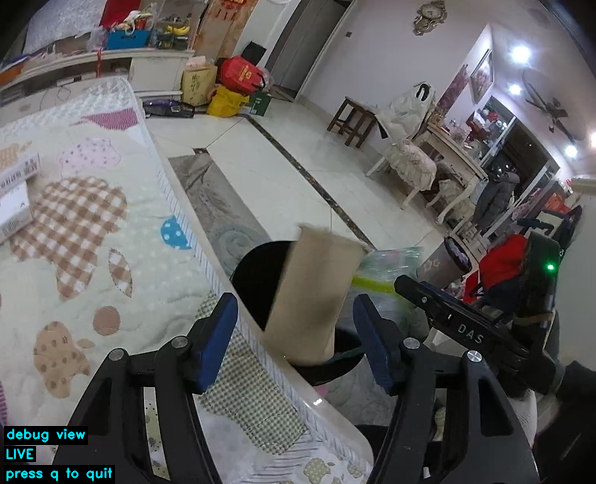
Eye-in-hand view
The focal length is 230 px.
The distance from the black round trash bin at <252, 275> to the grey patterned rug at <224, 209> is 27.2 inches.
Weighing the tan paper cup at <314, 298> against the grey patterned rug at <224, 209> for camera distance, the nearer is the tan paper cup.
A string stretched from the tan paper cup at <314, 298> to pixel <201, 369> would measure 3.2 inches.
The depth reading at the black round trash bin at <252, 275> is 12.1 inches.
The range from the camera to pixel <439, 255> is 43.9 inches.
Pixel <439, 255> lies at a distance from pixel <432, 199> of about 60.7 inches.
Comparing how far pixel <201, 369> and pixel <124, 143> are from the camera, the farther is pixel <124, 143>.
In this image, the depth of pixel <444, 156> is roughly 76.7 inches.
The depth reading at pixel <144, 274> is 5.5 inches.
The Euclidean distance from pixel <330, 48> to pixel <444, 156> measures 83.3 inches.
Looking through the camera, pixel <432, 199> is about 90.8 inches away.
